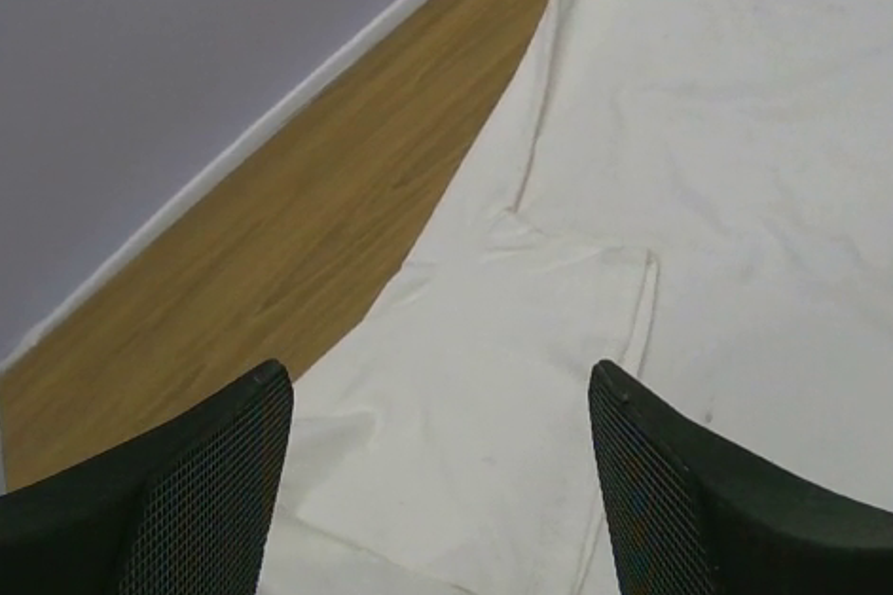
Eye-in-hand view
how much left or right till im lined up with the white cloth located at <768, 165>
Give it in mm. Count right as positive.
+157
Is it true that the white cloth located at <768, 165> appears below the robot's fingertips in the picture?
no
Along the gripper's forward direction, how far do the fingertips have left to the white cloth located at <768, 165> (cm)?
20.1
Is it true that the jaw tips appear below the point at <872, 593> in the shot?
no
